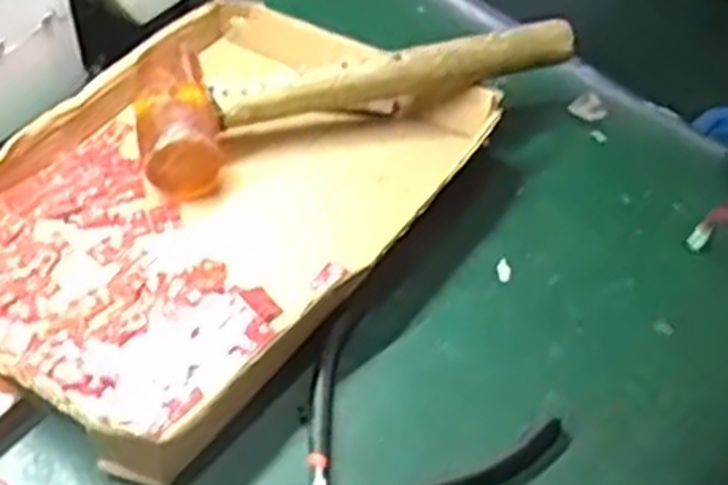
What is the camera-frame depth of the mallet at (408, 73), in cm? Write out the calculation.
Opposite edges: (137, 79), (573, 54)
True size across the line of sight: about 28.1 cm
Apparent size = sqrt((573 - 137)^2 + (79 - 54)^2) = 437 px
Focal length: about 970 px
Distance = focal length * true size / apparent size = 970 * 28.1 / 437 = 62.4 cm
